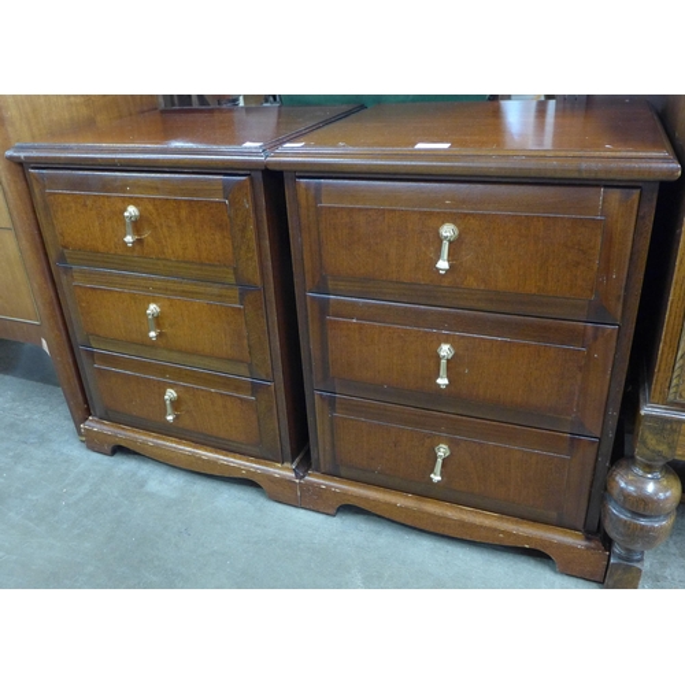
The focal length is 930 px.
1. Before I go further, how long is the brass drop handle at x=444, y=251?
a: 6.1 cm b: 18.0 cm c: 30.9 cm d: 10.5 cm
a
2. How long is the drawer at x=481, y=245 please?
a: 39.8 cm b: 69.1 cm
a
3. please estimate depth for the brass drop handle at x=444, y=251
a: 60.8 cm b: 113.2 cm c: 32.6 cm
b
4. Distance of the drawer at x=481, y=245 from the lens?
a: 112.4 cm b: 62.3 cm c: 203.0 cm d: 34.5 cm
a
